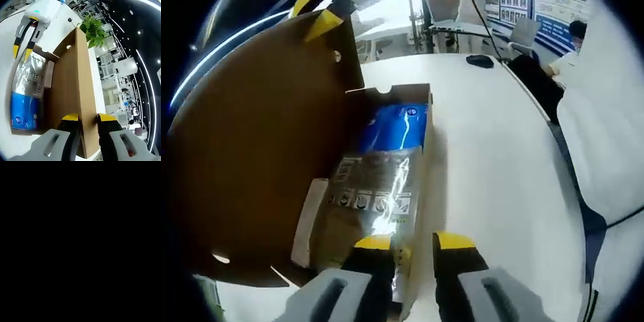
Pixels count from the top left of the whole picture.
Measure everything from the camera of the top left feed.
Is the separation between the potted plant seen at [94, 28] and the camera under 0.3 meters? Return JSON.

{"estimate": false}

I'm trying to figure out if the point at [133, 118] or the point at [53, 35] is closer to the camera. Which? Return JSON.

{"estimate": "point at [53, 35]"}

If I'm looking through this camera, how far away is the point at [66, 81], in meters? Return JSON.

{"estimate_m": 0.19}

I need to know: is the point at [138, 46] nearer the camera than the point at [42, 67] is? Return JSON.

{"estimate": false}

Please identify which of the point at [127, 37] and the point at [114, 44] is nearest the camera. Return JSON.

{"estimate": "point at [127, 37]"}

